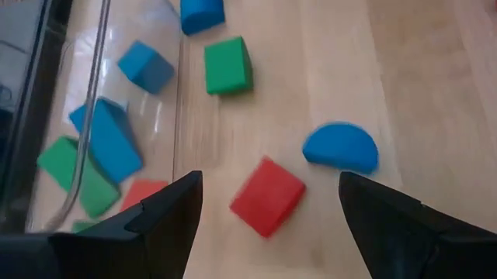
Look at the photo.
Q: Rotate the picture 90 degrees clockwise. Does the blue half-round end up below or above the green cube @ (227, 67)?
A. below
B. above
A: A.
Q: To drag the blue half-round toward the centre of the photo, which way should it be pulled, left or right?
A. right
B. left
A: B.
